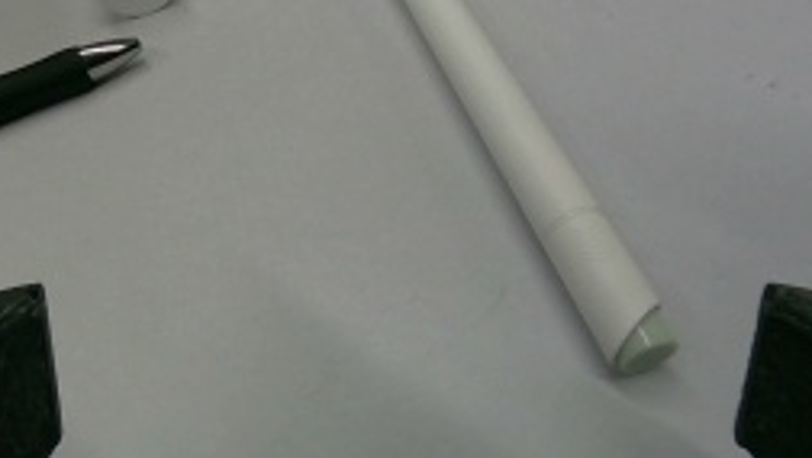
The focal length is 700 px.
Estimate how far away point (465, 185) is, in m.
0.154
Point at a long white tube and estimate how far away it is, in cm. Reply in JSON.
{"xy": [526, 143], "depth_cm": 14.4}
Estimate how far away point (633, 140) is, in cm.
15.3
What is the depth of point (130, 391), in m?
0.140
